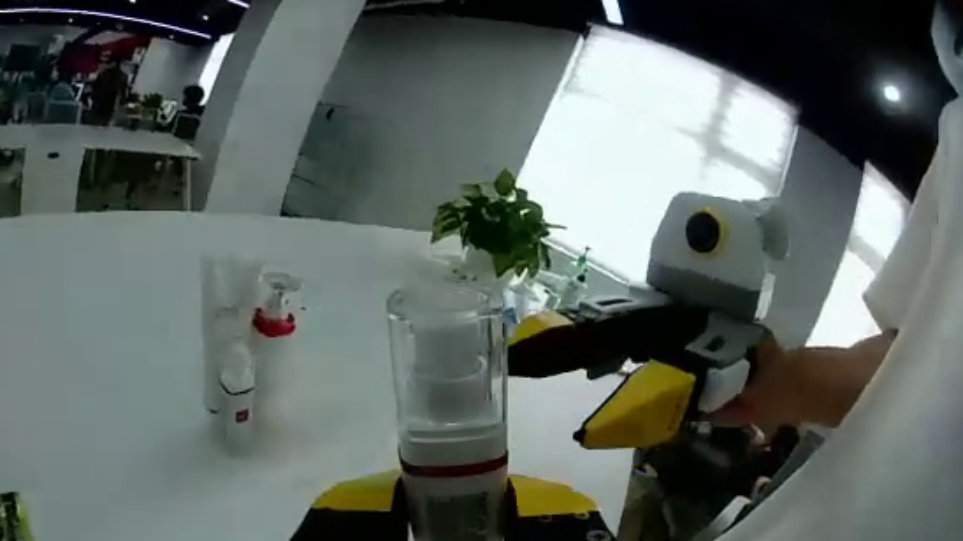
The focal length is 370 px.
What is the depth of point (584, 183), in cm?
227.2
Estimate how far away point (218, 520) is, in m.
0.227
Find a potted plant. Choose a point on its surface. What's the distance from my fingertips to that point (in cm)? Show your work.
Where the fingertips would meet: at (441, 448), depth ≈ 12.4 cm
Potted plant: at (499, 223), depth ≈ 104.7 cm
Forward = object depth - fingertip depth = 104.7 - 12.4 = 92.3 cm
Right of the fingertips ≈ 14.9 cm
Down from the fingertips ≈ -28.5 cm
Straight-line distance = sqrt(forward^2 + right^2 + down^2) = sqrt(92.3^2 + 14.9^2 + (-28.5)^2) = 97.7 cm
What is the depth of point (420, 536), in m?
0.093
